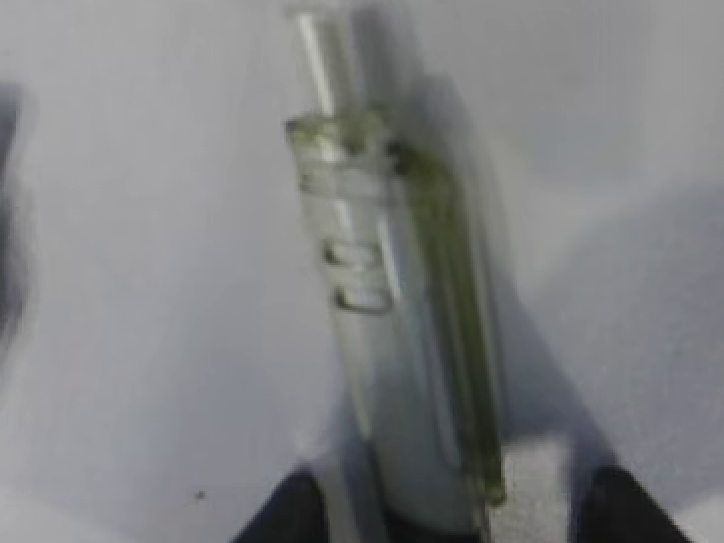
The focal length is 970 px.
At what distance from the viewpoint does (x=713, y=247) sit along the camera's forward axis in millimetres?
103

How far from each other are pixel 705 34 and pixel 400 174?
0.033 metres

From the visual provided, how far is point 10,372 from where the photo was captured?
11.5 cm

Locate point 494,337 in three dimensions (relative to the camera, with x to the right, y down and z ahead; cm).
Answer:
(1.5, 0.7, 10.8)

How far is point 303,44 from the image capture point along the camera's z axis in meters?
0.099

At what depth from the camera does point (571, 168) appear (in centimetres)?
10.1

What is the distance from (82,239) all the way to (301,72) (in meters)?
0.030

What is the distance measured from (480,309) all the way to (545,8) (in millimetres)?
32

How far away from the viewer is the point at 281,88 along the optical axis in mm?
101

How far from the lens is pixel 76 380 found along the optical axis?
0.375 feet

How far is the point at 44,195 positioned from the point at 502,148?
0.048 meters

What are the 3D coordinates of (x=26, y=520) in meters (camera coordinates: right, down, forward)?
(-0.040, 0.030, 0.121)

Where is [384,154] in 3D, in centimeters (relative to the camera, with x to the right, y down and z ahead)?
(0.2, -1.2, 9.6)

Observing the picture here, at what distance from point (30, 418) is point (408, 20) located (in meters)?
0.062

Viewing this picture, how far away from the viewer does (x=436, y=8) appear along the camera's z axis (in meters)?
0.097

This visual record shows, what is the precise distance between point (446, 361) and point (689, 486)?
0.116ft

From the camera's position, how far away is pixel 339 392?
0.112m

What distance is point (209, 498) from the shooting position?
0.118m
